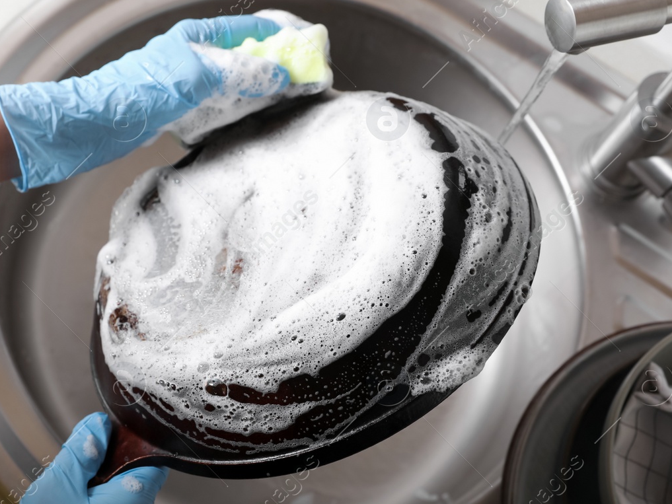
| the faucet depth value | 0.501 metres |
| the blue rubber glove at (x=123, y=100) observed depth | 0.524 metres |
